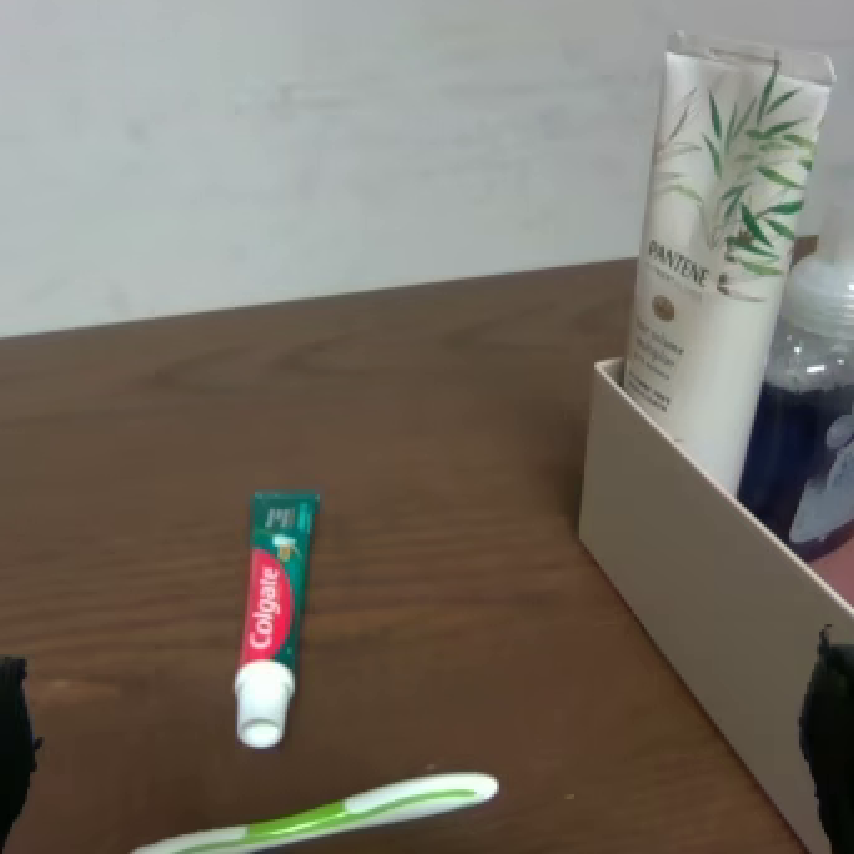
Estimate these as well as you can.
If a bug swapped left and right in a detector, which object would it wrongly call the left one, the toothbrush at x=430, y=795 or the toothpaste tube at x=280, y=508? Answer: the toothbrush
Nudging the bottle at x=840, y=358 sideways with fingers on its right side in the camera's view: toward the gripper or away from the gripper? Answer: toward the gripper
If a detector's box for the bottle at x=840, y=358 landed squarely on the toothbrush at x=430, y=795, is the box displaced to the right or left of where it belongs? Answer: left
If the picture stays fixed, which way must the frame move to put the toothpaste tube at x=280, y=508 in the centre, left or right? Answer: left
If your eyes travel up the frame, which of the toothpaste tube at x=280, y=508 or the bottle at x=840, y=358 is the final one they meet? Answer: the bottle
